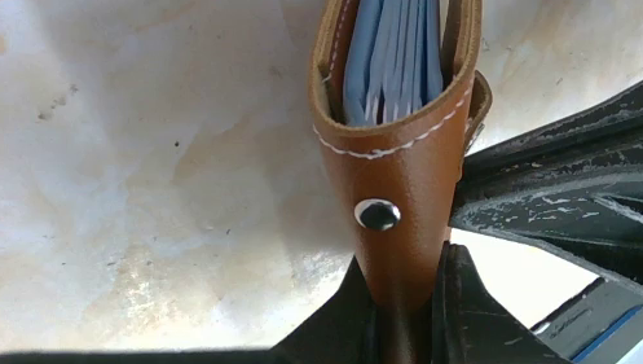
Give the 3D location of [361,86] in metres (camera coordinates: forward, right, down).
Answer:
(0.089, 0.007, -0.015)

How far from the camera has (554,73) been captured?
0.190 meters

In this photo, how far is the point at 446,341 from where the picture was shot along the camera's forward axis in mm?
85

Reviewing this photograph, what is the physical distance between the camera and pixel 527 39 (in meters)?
0.174

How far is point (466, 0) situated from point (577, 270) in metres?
0.237

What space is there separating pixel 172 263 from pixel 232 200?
0.071 feet

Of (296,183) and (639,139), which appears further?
(296,183)

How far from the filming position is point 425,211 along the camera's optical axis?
87mm

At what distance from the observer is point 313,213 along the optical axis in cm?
16.3

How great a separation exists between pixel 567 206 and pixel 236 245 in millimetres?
87

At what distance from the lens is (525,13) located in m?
0.168

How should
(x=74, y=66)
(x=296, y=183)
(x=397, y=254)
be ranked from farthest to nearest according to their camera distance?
(x=296, y=183)
(x=74, y=66)
(x=397, y=254)

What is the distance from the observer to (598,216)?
0.137 m

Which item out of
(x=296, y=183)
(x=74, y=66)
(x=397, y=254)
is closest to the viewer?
(x=397, y=254)

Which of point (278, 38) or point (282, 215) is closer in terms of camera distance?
point (278, 38)

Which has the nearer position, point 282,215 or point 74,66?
point 74,66

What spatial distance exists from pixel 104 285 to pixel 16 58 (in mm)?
56

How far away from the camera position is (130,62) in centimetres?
11.8

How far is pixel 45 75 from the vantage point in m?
0.112

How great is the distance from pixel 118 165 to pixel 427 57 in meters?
0.072

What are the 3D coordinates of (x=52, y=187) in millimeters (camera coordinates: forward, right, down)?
(123, -53, 1)

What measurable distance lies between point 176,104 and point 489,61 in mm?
96

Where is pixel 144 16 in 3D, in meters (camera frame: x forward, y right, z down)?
(0.115, -0.033, -0.032)
